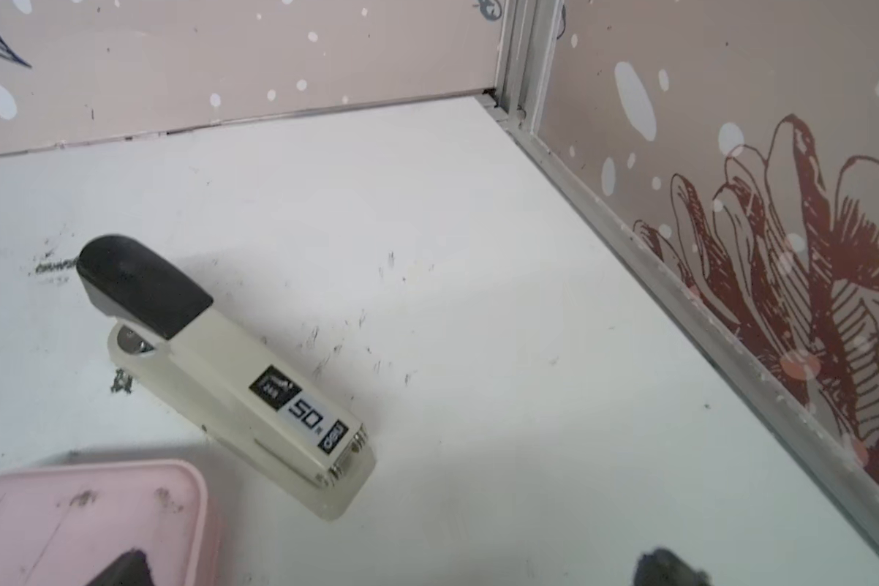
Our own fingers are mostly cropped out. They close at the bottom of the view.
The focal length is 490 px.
The pink case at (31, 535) left of the gripper?

Yes

Measured only along the gripper's pointing direction, how far away from the fingertips is the pink case? Round it.

About 0.05 m.

